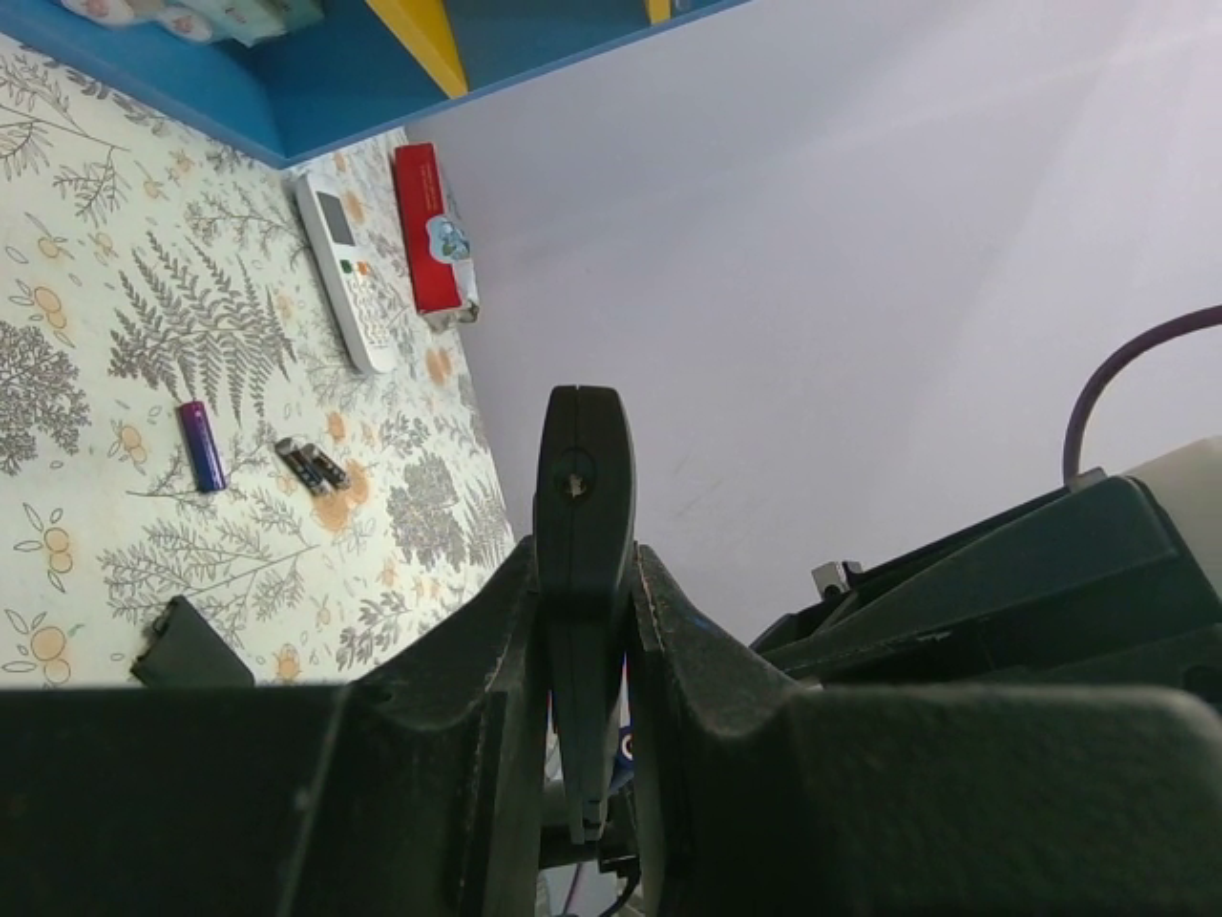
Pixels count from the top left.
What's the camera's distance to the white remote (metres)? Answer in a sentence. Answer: In this image, the depth of the white remote is roughly 0.530 metres.
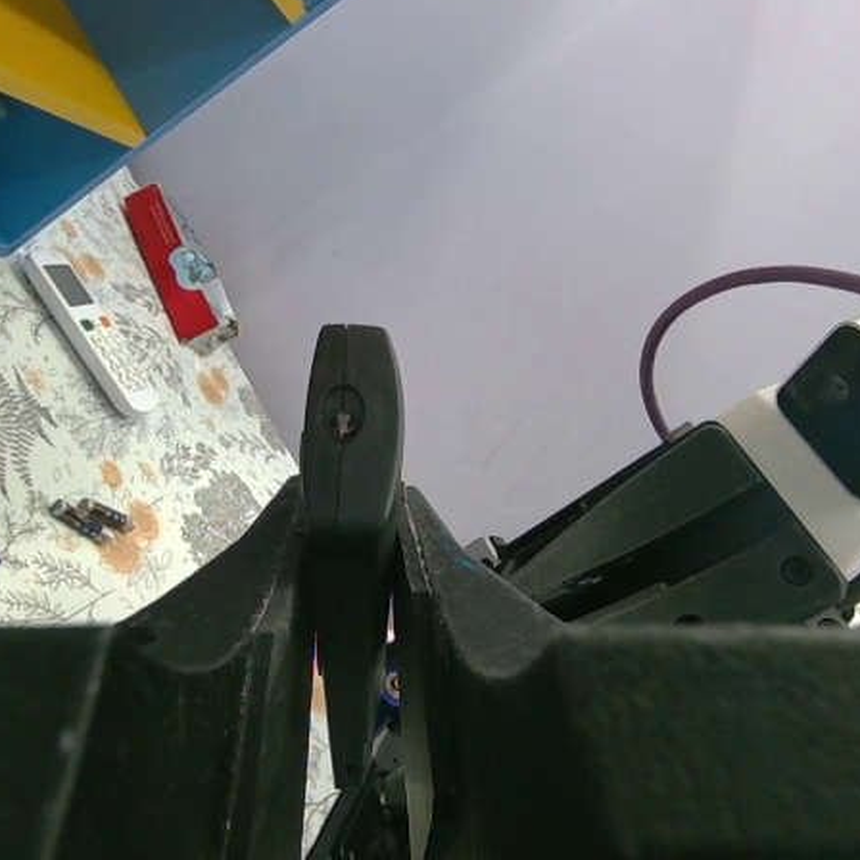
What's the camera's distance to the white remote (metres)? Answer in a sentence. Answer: In this image, the depth of the white remote is roughly 0.557 metres.
